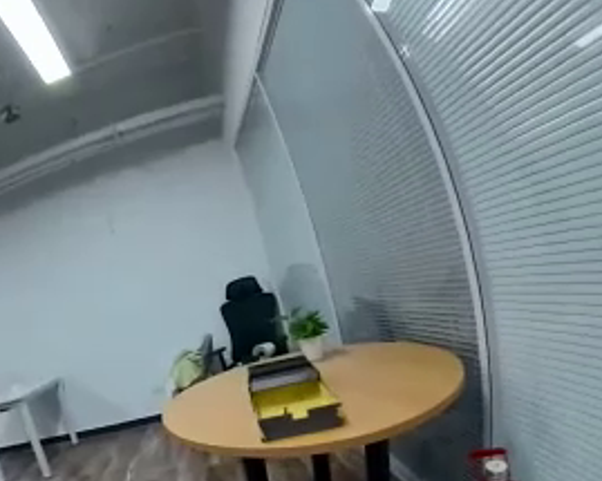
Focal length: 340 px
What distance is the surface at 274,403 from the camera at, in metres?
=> 0.89 m.
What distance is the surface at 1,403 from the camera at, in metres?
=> 1.59 m.
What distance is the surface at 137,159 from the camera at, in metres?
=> 3.19 m.
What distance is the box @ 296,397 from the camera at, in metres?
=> 0.91 m.
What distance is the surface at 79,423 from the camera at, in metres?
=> 2.47 m.
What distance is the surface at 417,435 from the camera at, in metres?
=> 1.46 m.
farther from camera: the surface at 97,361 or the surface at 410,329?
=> The surface at 97,361.
